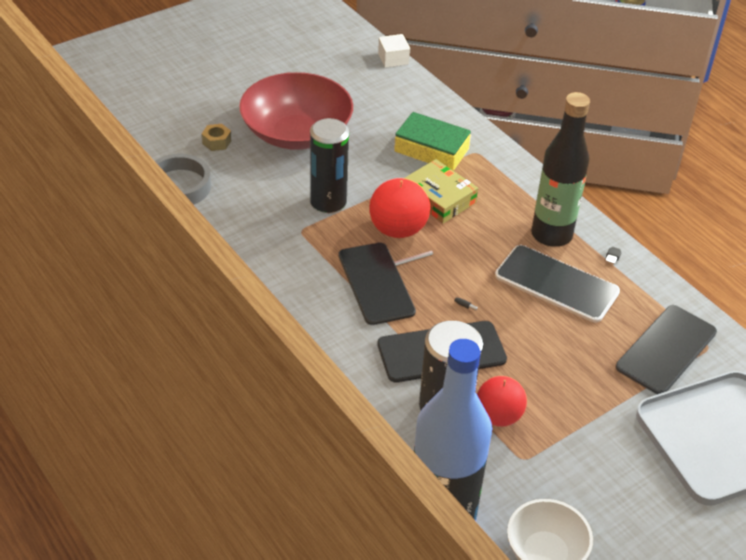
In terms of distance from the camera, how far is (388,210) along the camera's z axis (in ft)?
5.325

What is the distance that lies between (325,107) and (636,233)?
1.010m

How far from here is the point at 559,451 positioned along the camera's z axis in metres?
1.424

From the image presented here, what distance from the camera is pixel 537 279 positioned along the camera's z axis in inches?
63.63

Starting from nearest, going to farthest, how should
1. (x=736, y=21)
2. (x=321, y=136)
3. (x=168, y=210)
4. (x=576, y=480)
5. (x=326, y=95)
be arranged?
1. (x=168, y=210)
2. (x=576, y=480)
3. (x=321, y=136)
4. (x=326, y=95)
5. (x=736, y=21)

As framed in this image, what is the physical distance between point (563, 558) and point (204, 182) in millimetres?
744

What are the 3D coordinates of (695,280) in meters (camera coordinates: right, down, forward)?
(0.677, 0.001, 2.519)

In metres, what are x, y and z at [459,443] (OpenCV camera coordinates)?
(0.085, 0.161, 1.176)

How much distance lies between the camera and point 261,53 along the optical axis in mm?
1981

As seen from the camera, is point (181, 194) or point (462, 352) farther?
point (462, 352)

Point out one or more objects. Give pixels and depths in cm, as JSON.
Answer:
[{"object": "can", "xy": [328, 165], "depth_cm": 163.9}]

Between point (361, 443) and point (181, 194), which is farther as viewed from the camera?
point (181, 194)

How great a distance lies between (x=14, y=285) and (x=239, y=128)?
1.376 ft

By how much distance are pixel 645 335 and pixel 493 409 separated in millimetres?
265

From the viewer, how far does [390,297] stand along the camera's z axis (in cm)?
158.2

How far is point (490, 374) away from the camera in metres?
1.504

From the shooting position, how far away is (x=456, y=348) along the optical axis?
1.128 metres

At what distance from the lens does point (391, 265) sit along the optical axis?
5.329 ft
